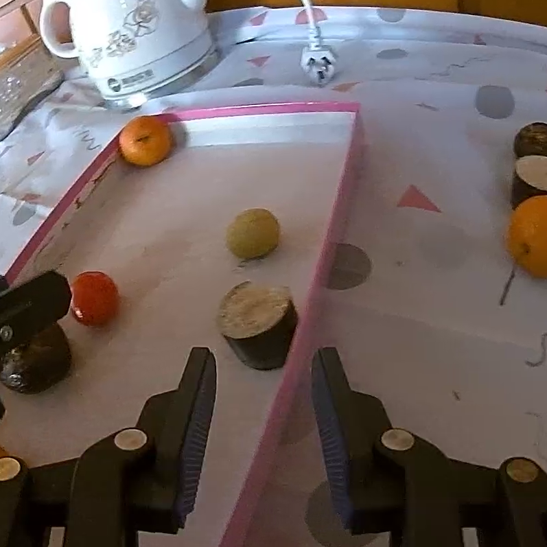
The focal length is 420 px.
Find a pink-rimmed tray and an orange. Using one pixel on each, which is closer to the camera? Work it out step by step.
Pink-rimmed tray: pixel (333, 206), depth ≈ 19.6 cm
Orange: pixel (147, 139), depth ≈ 30.0 cm
Comparison: 19.6 < 30.0
Closer to the camera: pink-rimmed tray
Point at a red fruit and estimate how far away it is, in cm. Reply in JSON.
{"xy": [93, 296], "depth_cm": 21.3}
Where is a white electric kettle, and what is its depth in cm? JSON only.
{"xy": [134, 29], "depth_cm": 36.7}
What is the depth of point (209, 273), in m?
0.229
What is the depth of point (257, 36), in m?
0.454
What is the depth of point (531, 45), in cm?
32.4
